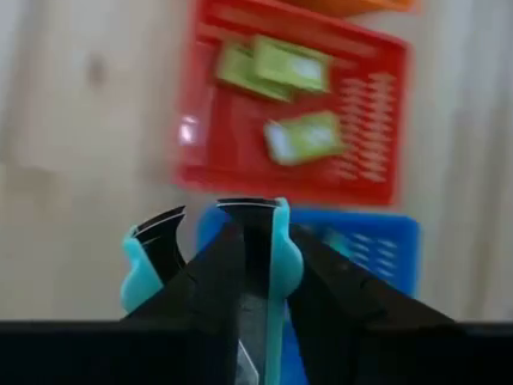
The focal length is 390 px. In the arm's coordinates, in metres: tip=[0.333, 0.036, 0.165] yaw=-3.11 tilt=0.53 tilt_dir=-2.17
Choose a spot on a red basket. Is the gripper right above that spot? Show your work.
Red basket: at (226, 164)
Spot straight below the gripper: (160, 217)
Gap right in the picture: about 0.050 m
Gap up in the picture: about 0.040 m
Picture right, in the arm's axes = (cos(yaw), sin(yaw)) = (cos(-3.11), sin(-3.11)) = (-1.000, -0.032)
Picture up, in the arm's axes = (-sin(yaw), cos(yaw)) = (0.032, -1.000)
Move = gap right * picture right + gap up * picture up = 0.050 * (-1.000, -0.032) + 0.040 * (0.032, -1.000) = (-0.049, -0.042) m
Goal = tip + move = (0.333, 0.036) + (-0.049, -0.042) = (0.284, -0.006) m
Distance to move = sqrt((-0.049)^2 + (-0.042)^2) = 0.065 m
Lined up (within 0.02 m)? 0.065 >= 0.02, so no
